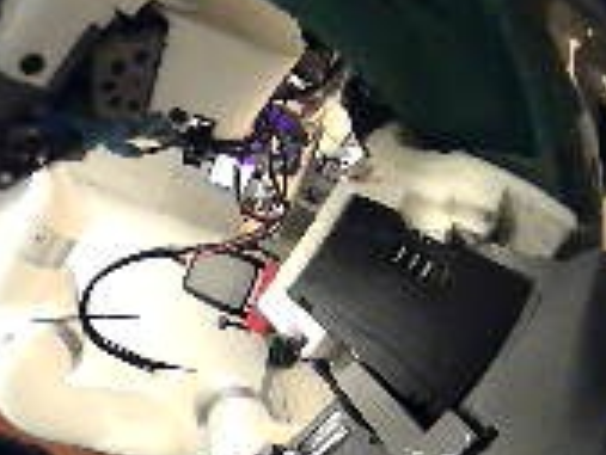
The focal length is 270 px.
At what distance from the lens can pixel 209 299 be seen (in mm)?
1934

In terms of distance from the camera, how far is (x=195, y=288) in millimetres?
1930

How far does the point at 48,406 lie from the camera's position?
160 millimetres

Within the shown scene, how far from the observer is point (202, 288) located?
6.379 ft

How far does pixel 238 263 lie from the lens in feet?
6.837

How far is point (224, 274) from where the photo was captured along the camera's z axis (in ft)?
6.655

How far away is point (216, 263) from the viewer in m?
2.042

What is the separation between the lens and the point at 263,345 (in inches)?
91.78

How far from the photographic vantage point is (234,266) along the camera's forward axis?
206.8 cm
